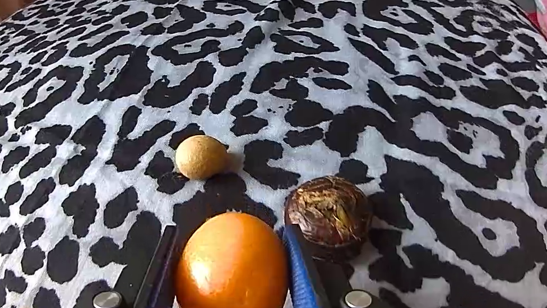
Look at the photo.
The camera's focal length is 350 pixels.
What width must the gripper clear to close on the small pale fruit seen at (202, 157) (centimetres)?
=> 2.9 cm
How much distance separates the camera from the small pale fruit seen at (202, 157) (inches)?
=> 7.3 in
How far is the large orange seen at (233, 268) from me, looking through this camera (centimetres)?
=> 9.5 cm
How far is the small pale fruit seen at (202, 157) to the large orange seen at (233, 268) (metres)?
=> 0.096 m
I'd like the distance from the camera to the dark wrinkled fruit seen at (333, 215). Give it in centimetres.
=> 14.5 cm
